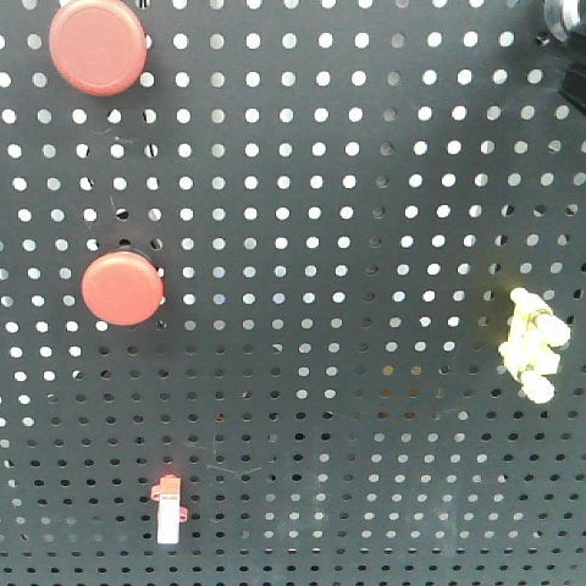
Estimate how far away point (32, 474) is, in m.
0.37
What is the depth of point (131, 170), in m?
0.28
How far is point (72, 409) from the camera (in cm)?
34.5
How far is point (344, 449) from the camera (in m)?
0.36
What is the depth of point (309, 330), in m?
0.33
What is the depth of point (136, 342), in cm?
32.7
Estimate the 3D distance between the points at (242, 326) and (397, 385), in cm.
9.8
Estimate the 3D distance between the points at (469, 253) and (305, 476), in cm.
16.7
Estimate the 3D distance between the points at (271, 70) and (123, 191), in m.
0.09
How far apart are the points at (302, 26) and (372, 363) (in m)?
0.18
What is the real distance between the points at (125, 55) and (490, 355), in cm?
24.9
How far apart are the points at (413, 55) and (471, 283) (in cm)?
12.2
